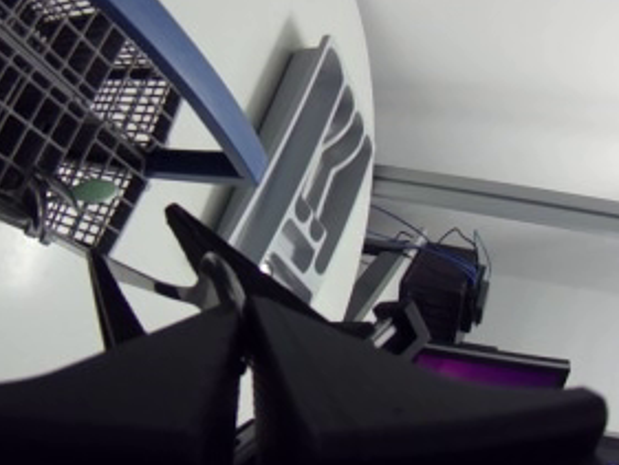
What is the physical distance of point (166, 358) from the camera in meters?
0.068

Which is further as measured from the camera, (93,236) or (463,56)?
(463,56)

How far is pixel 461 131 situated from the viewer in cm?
122.3

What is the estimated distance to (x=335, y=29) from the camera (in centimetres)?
80.2

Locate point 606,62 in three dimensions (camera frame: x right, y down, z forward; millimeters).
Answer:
(594, -310, 815)

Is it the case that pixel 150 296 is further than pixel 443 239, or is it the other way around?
pixel 443 239

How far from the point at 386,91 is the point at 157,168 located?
98.9 centimetres

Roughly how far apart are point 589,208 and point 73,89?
0.980m

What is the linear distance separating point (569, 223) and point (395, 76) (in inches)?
20.13

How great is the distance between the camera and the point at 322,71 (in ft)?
2.339

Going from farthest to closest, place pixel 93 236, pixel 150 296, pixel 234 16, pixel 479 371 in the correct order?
pixel 479 371 → pixel 234 16 → pixel 150 296 → pixel 93 236

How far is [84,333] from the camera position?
42.7 cm

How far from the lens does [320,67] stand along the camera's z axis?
701 millimetres

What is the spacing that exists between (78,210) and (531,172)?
1293 mm

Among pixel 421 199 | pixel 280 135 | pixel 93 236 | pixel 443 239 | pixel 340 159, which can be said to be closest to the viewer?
pixel 93 236

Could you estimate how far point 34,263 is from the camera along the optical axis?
363 mm

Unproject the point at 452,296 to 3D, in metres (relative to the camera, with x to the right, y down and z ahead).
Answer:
(0.423, 0.192, 1.427)

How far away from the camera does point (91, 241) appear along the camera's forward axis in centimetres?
27.4

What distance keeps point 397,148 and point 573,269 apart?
3.543 ft

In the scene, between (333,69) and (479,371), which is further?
(479,371)

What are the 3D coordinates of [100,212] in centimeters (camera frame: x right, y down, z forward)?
(-12.2, -1.0, 27.4)

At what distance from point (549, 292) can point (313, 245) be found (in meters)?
1.801

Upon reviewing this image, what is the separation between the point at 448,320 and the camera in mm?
1467
